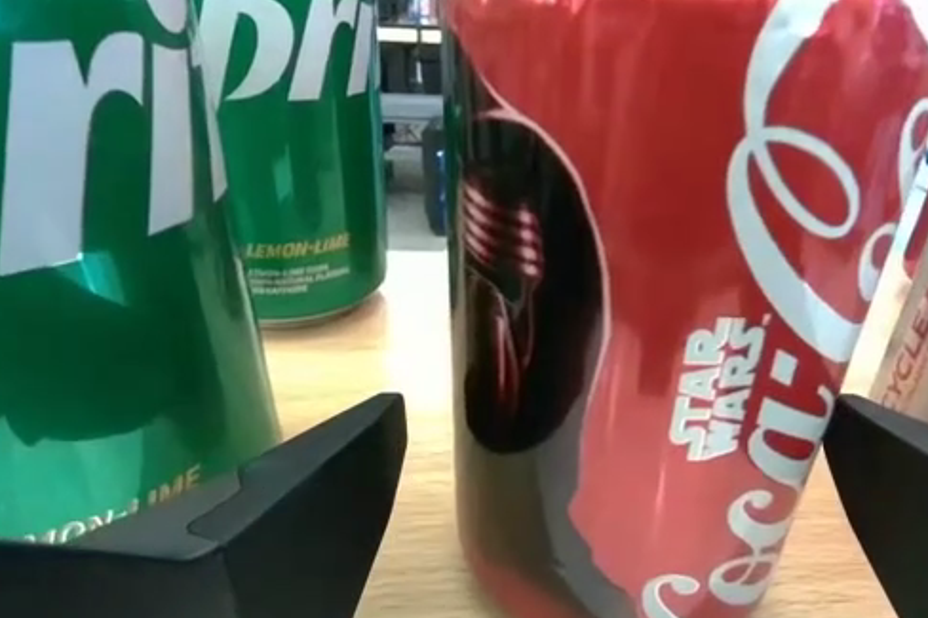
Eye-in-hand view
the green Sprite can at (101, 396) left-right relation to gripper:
Left.
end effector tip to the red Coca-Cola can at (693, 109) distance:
0.06 metres.
